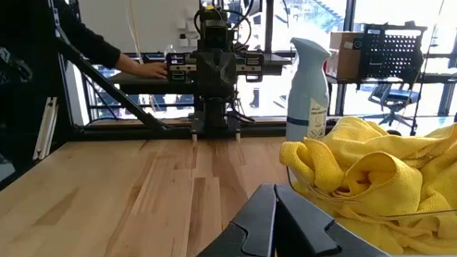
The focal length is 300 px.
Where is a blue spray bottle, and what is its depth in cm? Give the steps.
Pixel: (309, 93)
Opposite edges: (291, 89), (327, 91)
Apparent size = √((327 - 291)² + (91 - 89)²) = 36 px
Real size ≈ 5.1 cm
Depth = focal length · real size / apparent size = 300 · 5.1 / 36 = 42.5 cm
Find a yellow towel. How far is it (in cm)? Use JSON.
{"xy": [389, 177], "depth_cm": 28.4}
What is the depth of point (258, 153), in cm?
66.9
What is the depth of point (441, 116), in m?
3.916
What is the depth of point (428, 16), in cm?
375.4
